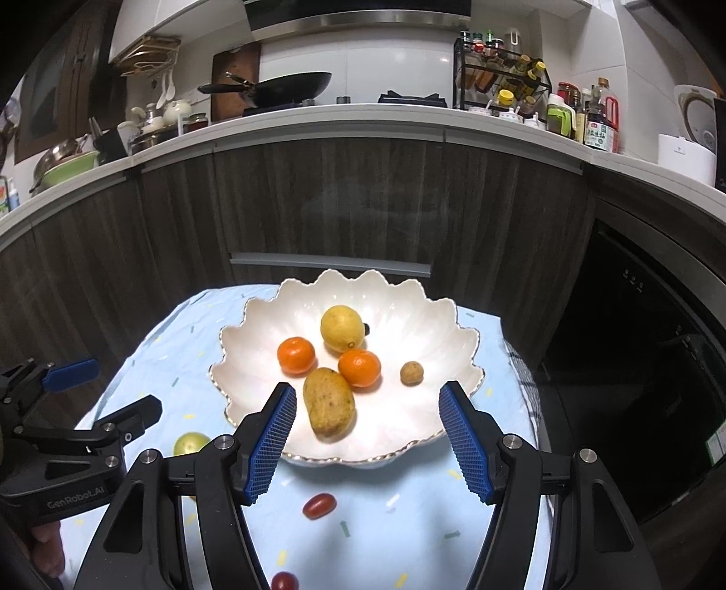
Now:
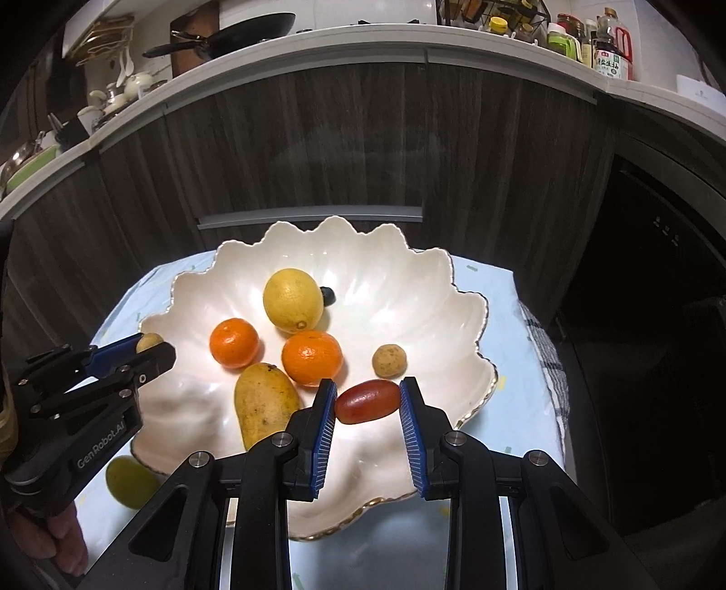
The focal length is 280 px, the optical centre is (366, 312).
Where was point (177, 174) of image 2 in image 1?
[217, 209]
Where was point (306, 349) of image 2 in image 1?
[358, 359]
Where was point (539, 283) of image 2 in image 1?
[528, 331]
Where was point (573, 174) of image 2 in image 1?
[559, 236]
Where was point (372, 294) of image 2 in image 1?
[398, 329]
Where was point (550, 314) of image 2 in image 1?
[537, 358]
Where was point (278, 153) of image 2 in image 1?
[314, 206]
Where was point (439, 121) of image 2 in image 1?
[450, 192]
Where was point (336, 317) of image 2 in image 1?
[370, 343]
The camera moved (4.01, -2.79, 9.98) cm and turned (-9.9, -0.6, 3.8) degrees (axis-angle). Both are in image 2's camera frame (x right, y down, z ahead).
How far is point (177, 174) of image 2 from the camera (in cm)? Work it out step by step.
In image 1: (217, 209)
Lens distortion: too large to triangulate
Estimated depth: about 52.4 cm
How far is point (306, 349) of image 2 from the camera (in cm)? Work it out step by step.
In image 1: (358, 359)
Lens distortion: small
With the camera's turn undone = (358, 359) rotated by (9.9, 0.6, -3.8) degrees = (363, 311)
Parallax in x = 363 - 306 = 57 px
Pixels from centre = 363 - 366 = -3 px
Depth = (focal length * move right - pixels from centre * move ahead) / parallax = (280 * 4.01 - (-3) * 9.98) / 57 = (1122.8 - (-29.94)) / 57 = 1152.74 / 57 = 20.2 cm
